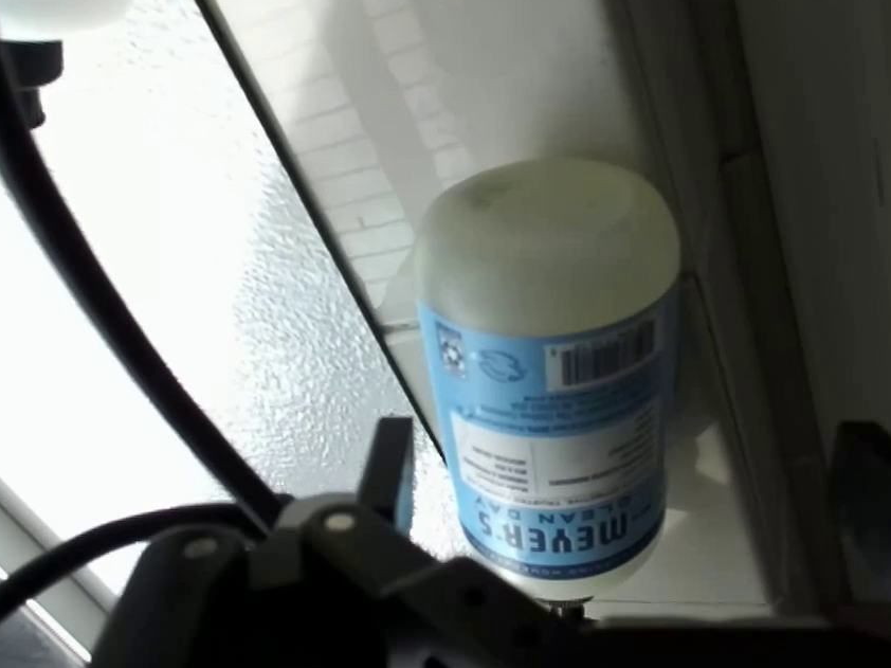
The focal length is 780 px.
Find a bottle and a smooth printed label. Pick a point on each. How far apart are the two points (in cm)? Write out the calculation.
Bottle: at (546, 250), depth ≈ 17.3 cm
Smooth printed label: at (556, 401), depth ≈ 18.1 cm
Difference in the image plane ≈ 3.4 cm
Depth difference = 18.1 - 17.3 = 0.8 cm
Distance = √(difference in the image plane² + depth difference²) = √(3.4² + 0.8²) = 3.5 cm
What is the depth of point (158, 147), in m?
0.251
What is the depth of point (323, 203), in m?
0.247
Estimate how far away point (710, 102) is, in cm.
27.3
